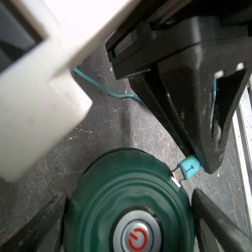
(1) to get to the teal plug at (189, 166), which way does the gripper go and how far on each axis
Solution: right by 1.5 inches, then up by 0.9 inches, then forward by 0.2 inches
